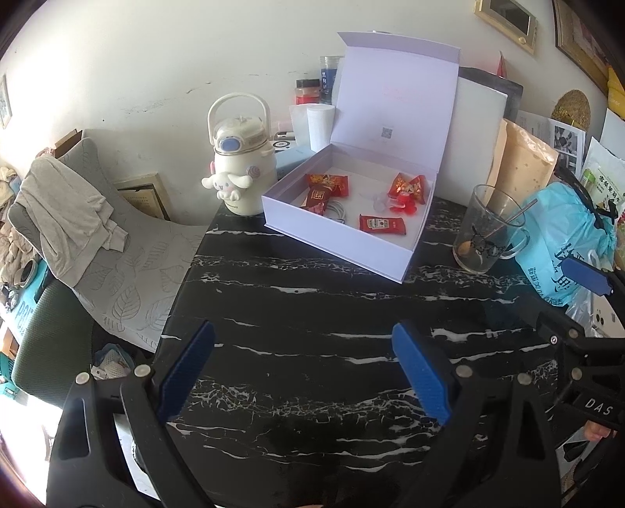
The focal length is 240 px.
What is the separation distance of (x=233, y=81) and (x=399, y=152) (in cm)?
48.3

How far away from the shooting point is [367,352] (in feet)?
0.771

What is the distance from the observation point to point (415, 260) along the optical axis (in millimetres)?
315

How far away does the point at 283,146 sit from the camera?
1.750 feet

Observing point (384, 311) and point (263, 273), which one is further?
point (263, 273)

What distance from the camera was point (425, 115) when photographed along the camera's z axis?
0.335 metres

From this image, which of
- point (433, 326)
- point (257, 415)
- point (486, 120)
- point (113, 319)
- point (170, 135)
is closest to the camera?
point (257, 415)

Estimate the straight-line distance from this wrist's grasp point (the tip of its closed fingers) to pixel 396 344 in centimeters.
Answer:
5.3

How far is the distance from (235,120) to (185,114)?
0.468 m

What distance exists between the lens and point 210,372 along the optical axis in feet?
0.734

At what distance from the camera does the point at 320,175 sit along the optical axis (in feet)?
1.367

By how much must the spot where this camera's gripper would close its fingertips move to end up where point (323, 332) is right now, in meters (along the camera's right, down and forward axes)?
(0.021, 0.055, 0.124)

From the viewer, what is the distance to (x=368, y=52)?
1.083 feet

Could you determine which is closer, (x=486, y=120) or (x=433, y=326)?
(x=433, y=326)

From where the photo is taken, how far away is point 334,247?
31.9 cm

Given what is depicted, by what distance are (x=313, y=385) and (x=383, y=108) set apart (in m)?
0.449

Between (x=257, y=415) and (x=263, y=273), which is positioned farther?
(x=263, y=273)

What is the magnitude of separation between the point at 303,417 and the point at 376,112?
477 millimetres

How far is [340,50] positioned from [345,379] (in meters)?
0.663

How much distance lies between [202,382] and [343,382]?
0.150 metres

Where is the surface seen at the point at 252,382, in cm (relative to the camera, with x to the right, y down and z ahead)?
(-5.3, 13.6, 21.8)

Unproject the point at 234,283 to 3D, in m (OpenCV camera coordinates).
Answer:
(-0.091, 0.042, 0.304)

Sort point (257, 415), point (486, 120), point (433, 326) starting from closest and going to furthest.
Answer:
point (257, 415)
point (433, 326)
point (486, 120)

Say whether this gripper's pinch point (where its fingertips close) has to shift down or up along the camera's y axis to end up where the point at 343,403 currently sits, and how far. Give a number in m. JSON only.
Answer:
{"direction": "down", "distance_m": 0.115}

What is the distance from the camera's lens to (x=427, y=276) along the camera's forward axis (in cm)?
29.5

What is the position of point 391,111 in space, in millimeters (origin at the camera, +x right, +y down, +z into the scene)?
(158, -254, 364)

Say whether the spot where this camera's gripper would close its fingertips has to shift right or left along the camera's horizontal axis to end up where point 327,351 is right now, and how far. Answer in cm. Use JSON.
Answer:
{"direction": "right", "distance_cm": 2.5}
